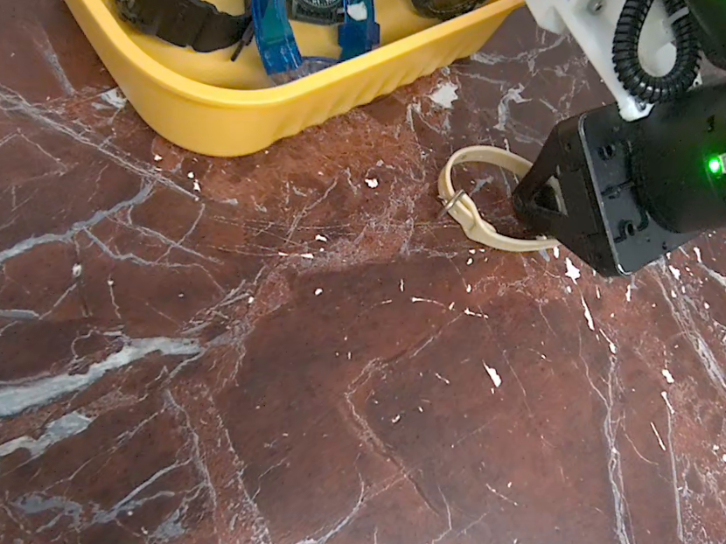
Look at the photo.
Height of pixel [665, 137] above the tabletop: 4.6 inches
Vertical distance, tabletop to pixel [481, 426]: 0.0 inches
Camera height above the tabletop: 10.4 inches
